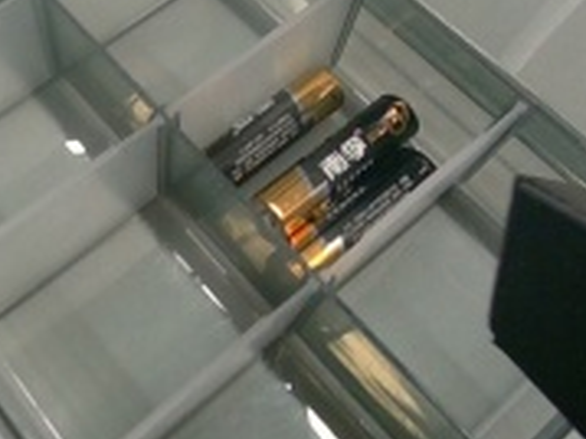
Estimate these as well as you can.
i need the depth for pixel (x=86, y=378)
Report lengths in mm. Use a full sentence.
Seen from the camera, pixel (x=86, y=378) lies at a depth of 169 mm.
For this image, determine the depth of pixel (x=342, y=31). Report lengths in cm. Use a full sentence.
Pixel (x=342, y=31) sits 19.3 cm from the camera.
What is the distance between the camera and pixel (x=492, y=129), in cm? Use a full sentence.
In this image, the depth of pixel (x=492, y=129) is roughly 16.5 cm.
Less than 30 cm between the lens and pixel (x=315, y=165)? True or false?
true
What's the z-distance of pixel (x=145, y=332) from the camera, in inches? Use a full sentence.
The range from the camera to pixel (x=145, y=332) is 6.9 in.
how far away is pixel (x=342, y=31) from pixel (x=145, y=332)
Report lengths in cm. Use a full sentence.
From pixel (x=145, y=332) to pixel (x=342, y=31) it is 9.4 cm.
